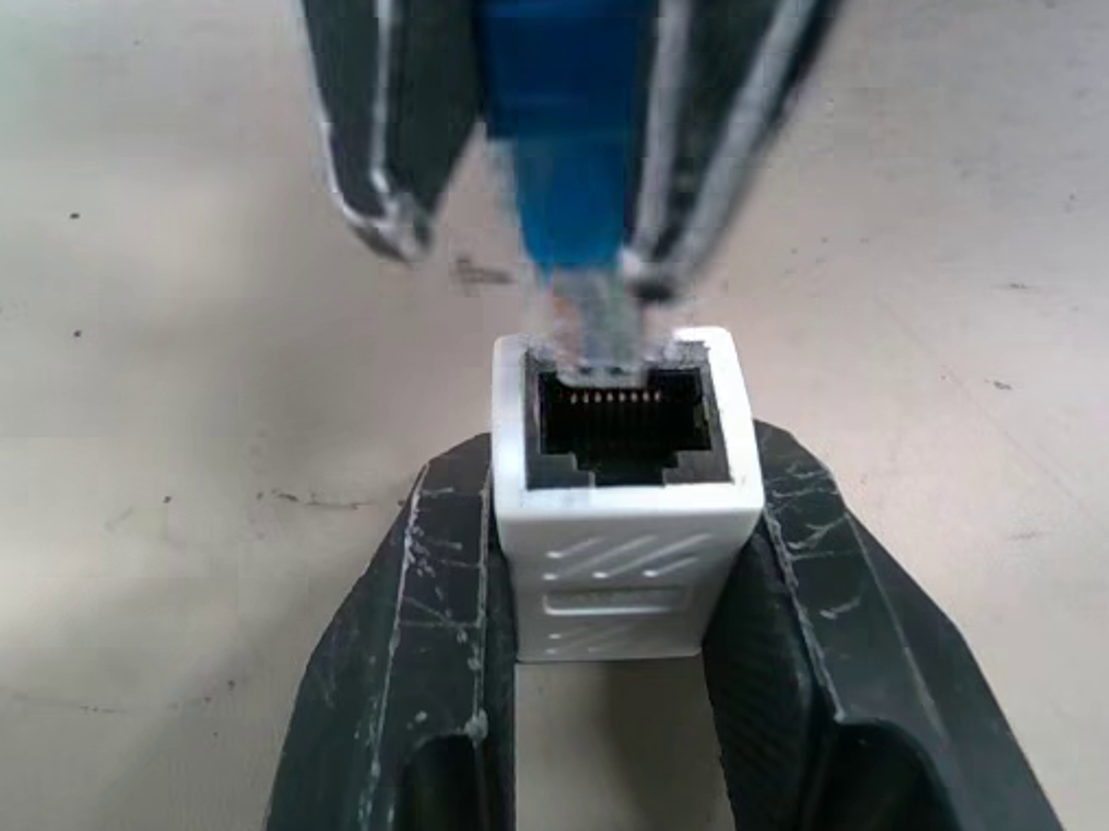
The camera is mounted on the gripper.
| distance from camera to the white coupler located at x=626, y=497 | 2.7 inches |
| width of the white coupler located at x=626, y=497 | 0.9 inches |
